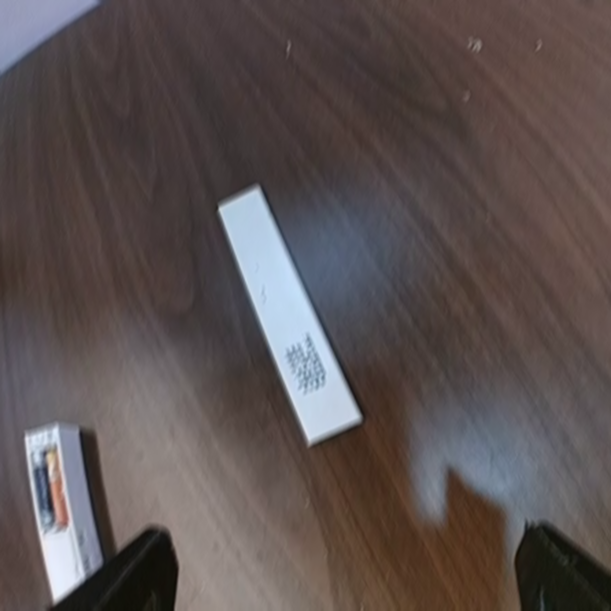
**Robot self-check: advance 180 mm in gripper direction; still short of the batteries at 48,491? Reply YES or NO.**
NO

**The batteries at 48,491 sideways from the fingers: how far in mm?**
left by 166

